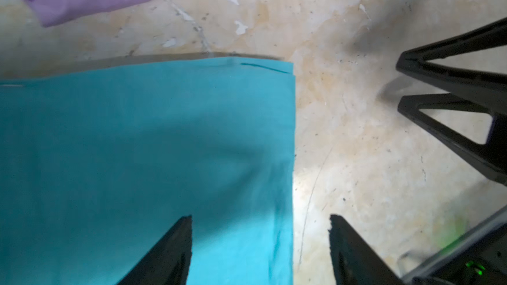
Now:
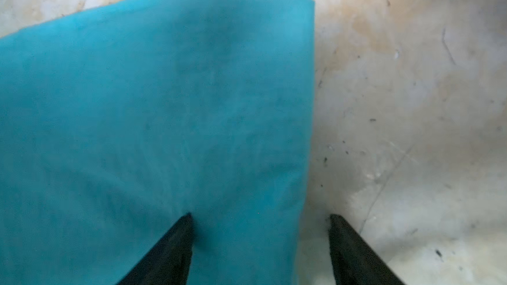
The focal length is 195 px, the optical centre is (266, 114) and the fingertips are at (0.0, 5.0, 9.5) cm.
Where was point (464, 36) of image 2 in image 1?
[350, 97]
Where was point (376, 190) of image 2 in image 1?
[318, 171]
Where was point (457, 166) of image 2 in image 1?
[349, 156]
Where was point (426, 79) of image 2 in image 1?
[337, 115]
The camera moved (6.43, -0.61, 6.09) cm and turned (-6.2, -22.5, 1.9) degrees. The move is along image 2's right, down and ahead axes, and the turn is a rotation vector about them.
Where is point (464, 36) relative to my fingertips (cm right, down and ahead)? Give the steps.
Match in image 1: (350, 97)
Lens distortion: small
Corrected for the turn = (350, 97) rotated by (6.2, 22.5, -1.9) degrees = (469, 61)
Disparity in y = 61 − 36 = 25 px
Pixels from centre = 61 − 114 = -53 px
Depth = (focal length × move down − pixels from centre × move ahead) ÷ disparity = (195 × (-0.61) − (-53) × 6.09) ÷ 25 = (-118.95 − (-322.77)) ÷ 25 = 203.82 ÷ 25 = 8.2 cm
Right of the camera ≈ 8.3 cm
Down from the camera ≈ -3.1 cm
From the fingertips = (right, down, depth) − fingertips = (8.3, -3.1, 8.2) − (0.0, 5.0, 9.5) = (8.3, -8.1, -1.3) cm
Between the fingers? no
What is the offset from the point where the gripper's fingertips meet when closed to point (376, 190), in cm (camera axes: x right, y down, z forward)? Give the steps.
Match in image 1: (318, 171)
Lens distortion: small
Corrected for the turn = (318, 171) rotated by (6.2, 22.5, -1.9) degrees = (414, 155)
Disparity in x = 414 − 376 = 38 px
Pixels from centre = 414 − 266 = 148 px
Depth = (focal length × move right − pixels from centre × move ahead) ÷ disparity = (195 × 6.43 − 148 × 6.09) ÷ 38 = (1253.85 − 901.32) ÷ 38 = 352.53 ÷ 38 = 9.3 cm
Right of the camera ≈ 5.3 cm
Down from the camera ≈ 3.4 cm
From the fingertips = (right, down, depth) − fingertips = (5.3, 3.4, 9.3) − (0.0, 5.0, 9.5) = (5.3, -1.6, -0.2) cm
Between the fingers? no
